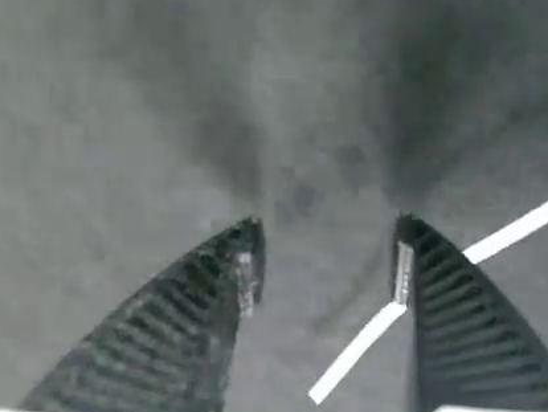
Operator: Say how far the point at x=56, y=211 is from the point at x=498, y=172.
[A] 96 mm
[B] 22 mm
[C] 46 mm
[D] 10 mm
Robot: A
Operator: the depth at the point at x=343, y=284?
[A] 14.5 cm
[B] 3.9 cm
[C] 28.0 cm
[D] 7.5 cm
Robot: A
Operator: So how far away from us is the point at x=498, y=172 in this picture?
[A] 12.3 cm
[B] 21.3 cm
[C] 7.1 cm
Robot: A
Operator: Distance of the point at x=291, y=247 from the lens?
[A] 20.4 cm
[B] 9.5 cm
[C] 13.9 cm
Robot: C
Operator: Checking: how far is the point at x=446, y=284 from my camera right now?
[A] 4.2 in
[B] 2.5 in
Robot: A
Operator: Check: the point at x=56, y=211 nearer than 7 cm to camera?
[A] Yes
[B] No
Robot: B
